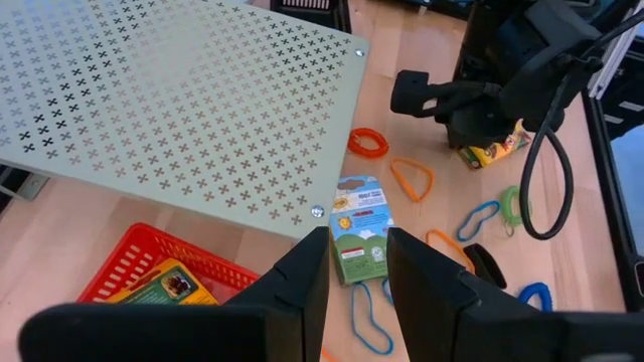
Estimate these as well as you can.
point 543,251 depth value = 408 mm
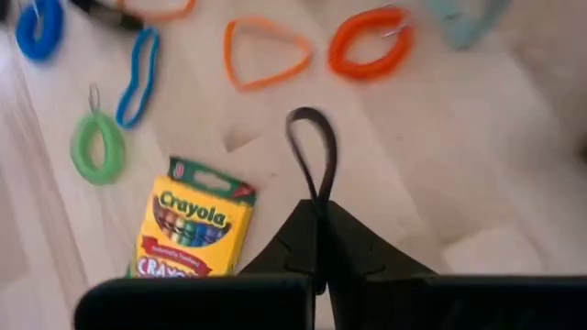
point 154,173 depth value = 219 mm
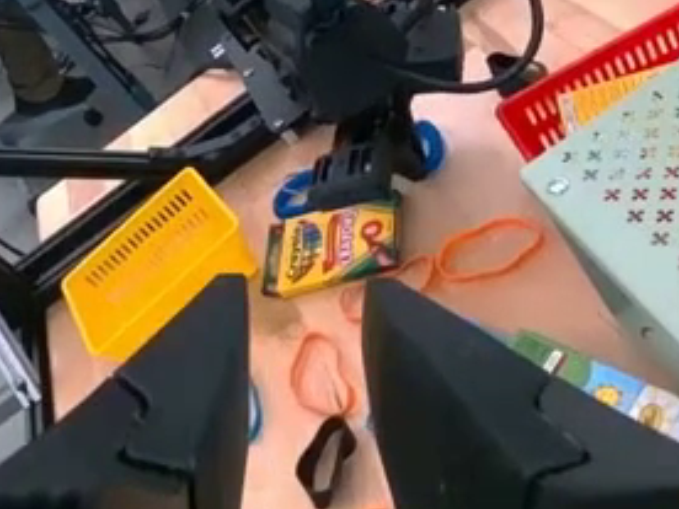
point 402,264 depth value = 584 mm
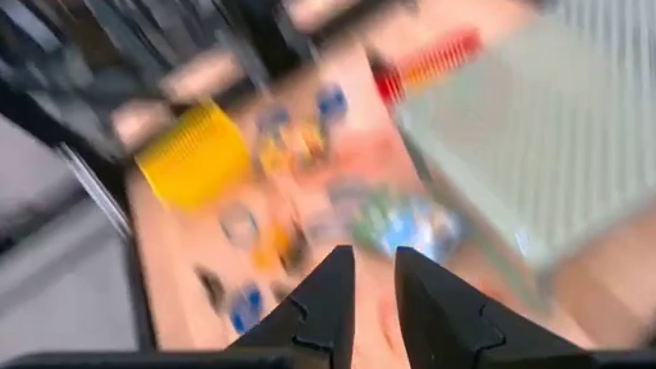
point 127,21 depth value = 1955 mm
